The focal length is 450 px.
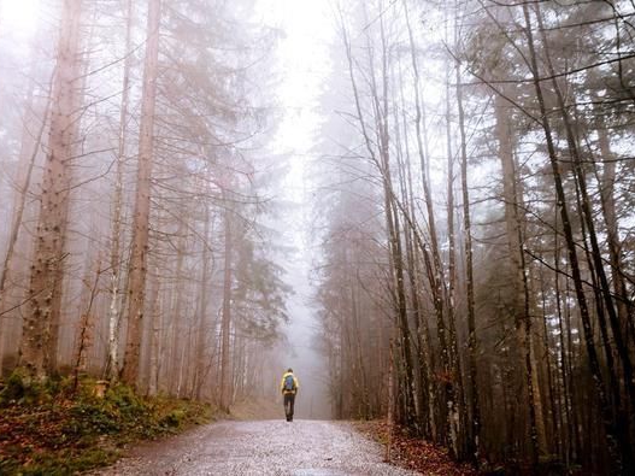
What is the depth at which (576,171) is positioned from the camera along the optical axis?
4730 mm

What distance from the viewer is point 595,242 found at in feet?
14.0

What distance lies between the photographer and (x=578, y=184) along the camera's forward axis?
16.6 feet

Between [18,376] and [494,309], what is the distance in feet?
38.7

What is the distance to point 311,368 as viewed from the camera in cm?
6367

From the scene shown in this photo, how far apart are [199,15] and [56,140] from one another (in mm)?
6731

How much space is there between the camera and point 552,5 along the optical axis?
6143mm

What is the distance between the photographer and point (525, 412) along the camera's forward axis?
1629cm

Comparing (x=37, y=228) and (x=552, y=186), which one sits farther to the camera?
(x=552, y=186)

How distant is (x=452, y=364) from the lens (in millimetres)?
7209

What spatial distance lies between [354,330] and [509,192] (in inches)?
324

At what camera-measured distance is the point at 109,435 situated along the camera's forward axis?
7.08m

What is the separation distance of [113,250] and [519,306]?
9477 mm

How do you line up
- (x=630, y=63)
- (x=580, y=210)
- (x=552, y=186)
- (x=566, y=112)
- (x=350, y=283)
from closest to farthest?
(x=566, y=112) → (x=580, y=210) → (x=630, y=63) → (x=552, y=186) → (x=350, y=283)

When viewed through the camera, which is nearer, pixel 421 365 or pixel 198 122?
pixel 421 365

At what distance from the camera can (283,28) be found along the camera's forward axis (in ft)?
43.8

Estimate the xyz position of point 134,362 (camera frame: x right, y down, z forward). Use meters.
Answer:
(-4.02, 2.72, 9.59)

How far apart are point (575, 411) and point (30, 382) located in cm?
1211

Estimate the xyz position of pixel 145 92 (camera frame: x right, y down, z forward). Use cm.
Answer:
(-401, -339, 1018)

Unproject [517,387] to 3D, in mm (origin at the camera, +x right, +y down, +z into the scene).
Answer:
(7083, 5313, 16298)

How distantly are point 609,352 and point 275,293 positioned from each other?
16.5 meters

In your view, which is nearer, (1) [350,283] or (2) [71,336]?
(1) [350,283]

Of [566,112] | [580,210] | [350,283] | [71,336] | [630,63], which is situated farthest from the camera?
[71,336]
